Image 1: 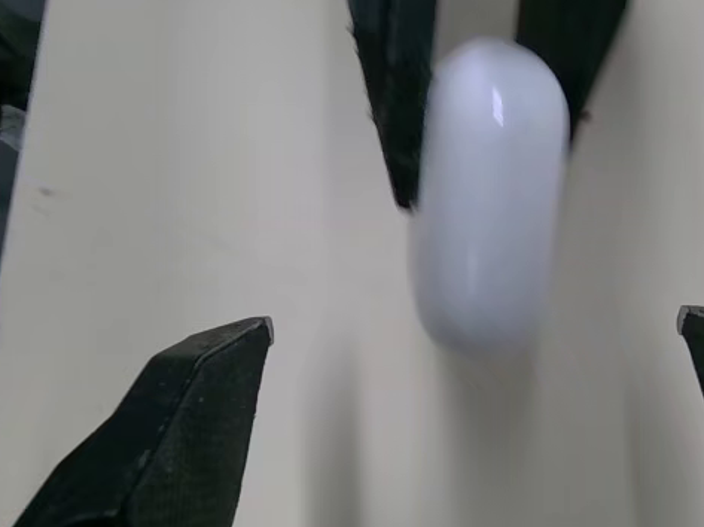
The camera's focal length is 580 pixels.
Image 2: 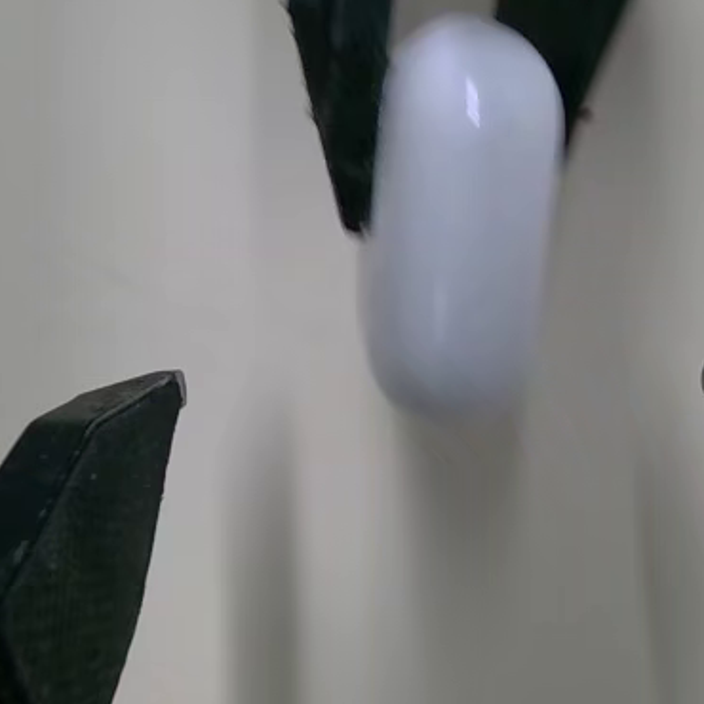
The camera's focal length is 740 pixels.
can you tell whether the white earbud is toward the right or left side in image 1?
Right.
